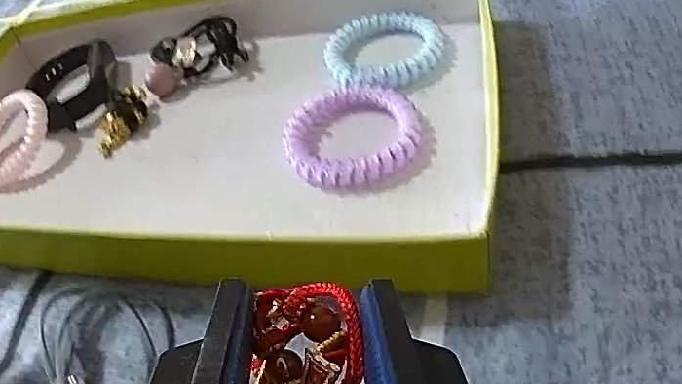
Answer false or true: the light blue coil at (415, 68) is to the right of the purple coil at (302, 134).
Answer:
true
Turn this picture upside down. Is the purple coil at (302, 134) then on the right or left of the light blue coil at (415, 68)?
Answer:
right
